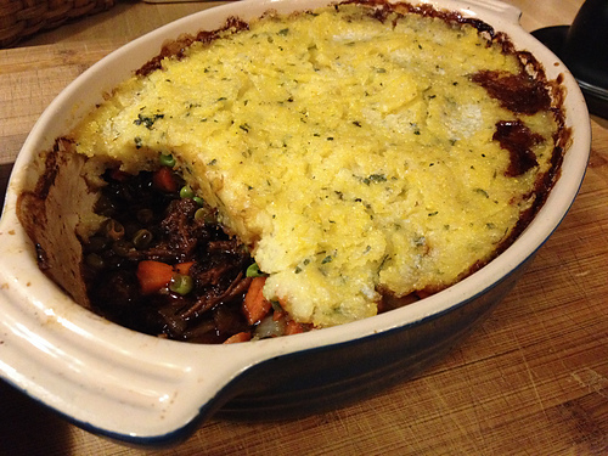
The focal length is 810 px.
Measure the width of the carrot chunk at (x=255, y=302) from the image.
1.2 cm.
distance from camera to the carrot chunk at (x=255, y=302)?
33.1 cm.
